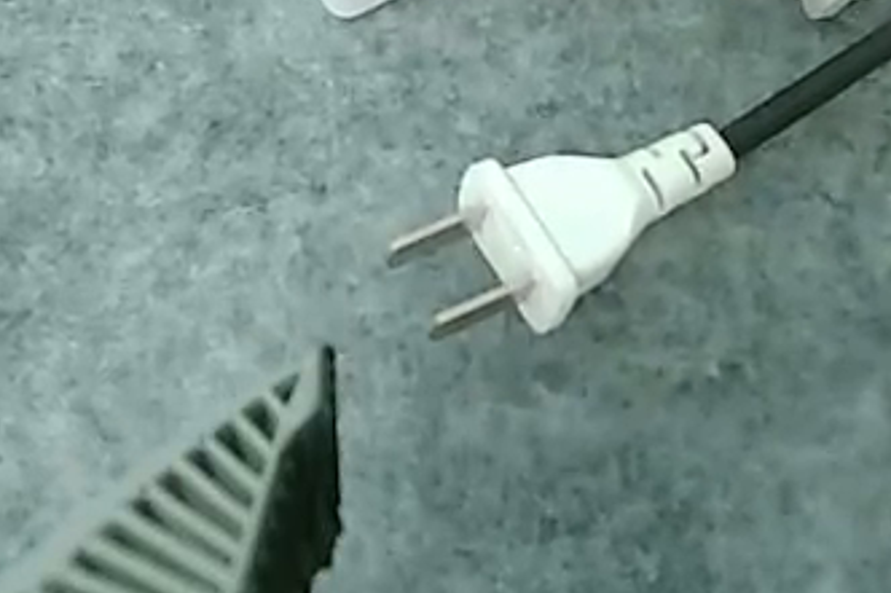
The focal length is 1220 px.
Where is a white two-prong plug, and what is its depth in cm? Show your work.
Position in the image: (554, 224)
Edges: (519, 168), (610, 273)
Apparent size = √((610 - 519)² + (273 - 168)²) = 139 px
True size ≈ 1.7 cm
Depth = focal length · true size / apparent size = 1220 · 1.7 / 139 = 14.9 cm
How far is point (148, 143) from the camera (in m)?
0.16
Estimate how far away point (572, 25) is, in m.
0.17
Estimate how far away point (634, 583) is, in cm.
14.8
